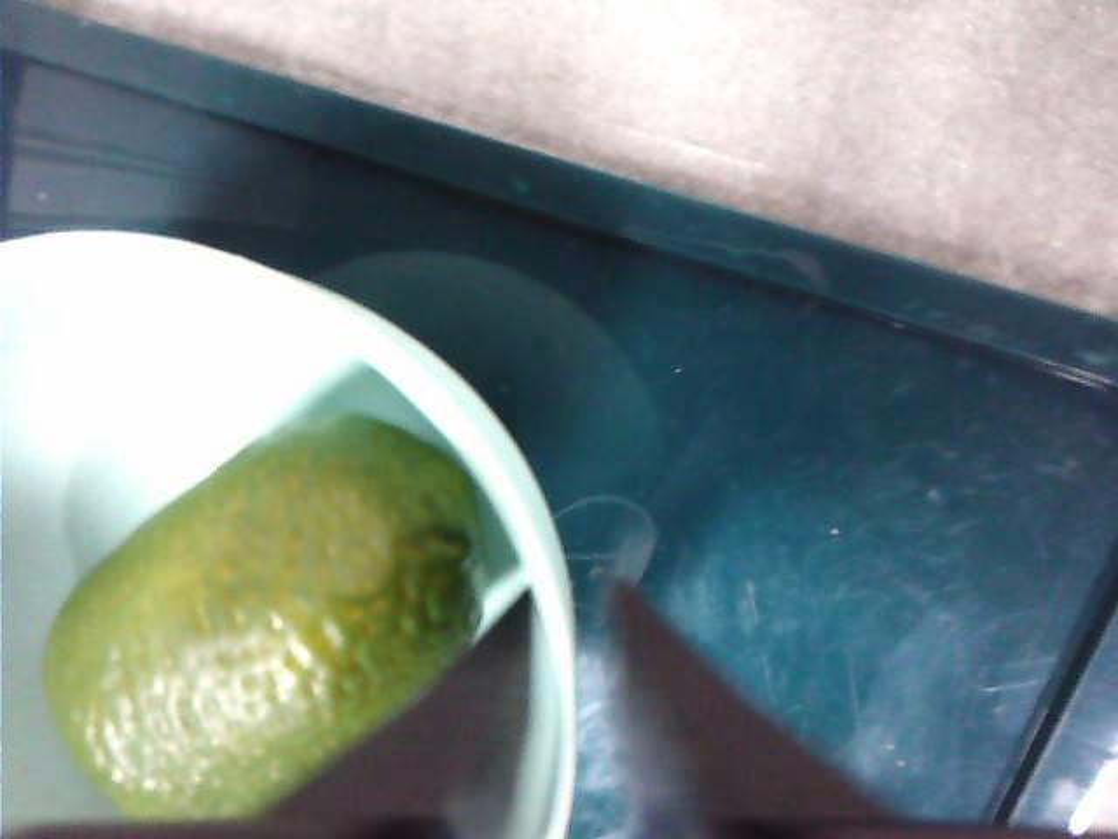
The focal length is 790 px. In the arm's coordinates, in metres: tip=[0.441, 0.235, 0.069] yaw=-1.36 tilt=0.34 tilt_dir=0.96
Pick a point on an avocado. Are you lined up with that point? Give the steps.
Avocado: pixel (264, 647)
Where the gripper would land: (579, 606)
Error right in the picture ≈ -0.038 m
Error up in the picture ≈ 0.000 m
Picture right, in the arm's axes = (cos(yaw), sin(yaw)) = (cos(-1.36), sin(-1.36)) = (0.209, -0.978)
Picture up, in the arm's axes = (-sin(yaw), cos(yaw)) = (0.978, 0.209)
Move = error right * picture right + error up * picture up = -0.038 * (0.209, -0.978) + 0.000 * (0.978, 0.209) = (-0.008, 0.037) m
New position = tip + move = (0.441, 0.235) + (-0.008, 0.037) = (0.433, 0.272) m
Distance to move = sqrt((-0.008)^2 + 0.037^2) = 0.038 m
Lined up (within 0.02 m)? 0.038 >= 0.02, so no
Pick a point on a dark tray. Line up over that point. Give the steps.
Dark tray: pixel (841, 525)
Where the gripper would land: (579, 606)
Error right in the picture ≈ 0.041 m
Error up in the picture ≈ 0.009 m
Picture right, in the arm's axes = (cos(yaw), sin(yaw)) = (cos(-1.36), sin(-1.36)) = (0.209, -0.978)
Picture up, in the arm's axes = (-sin(yaw), cos(yaw)) = (0.978, 0.209)
Move = error right * picture right + error up * picture up = 0.041 * (0.209, -0.978) + 0.009 * (0.978, 0.209) = (0.017, -0.038) m
New position = tip + move = (0.441, 0.235) + (0.017, -0.038) = (0.458, 0.197) m
Distance to move = sqrt(0.017^2 + (-0.038)^2) = 0.042 m
Lined up already (within 0.02 m)? 0.042 >= 0.02, so no
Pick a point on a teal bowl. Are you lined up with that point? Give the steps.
Teal bowl: pixel (158, 350)
Where the gripper would land: (579, 606)
Error right in the picture ≈ -0.076 m
Error up in the picture ≈ 0.038 m
Picture right, in the arm's axes = (cos(yaw), sin(yaw)) = (cos(-1.36), sin(-1.36)) = (0.209, -0.978)
Picture up, in the arm's axes = (-sin(yaw), cos(yaw)) = (0.978, 0.209)
Move = error right * picture right + error up * picture up = -0.076 * (0.209, -0.978) + 0.038 * (0.978, 0.209) = (0.021, 0.082) m
New position = tip + move = (0.441, 0.235) + (0.021, 0.082) = (0.462, 0.317) m
Distance to move = sqrt(0.021^2 + 0.082^2) = 0.085 m
Lined up (within 0.02 m)? 0.085 >= 0.02, so no
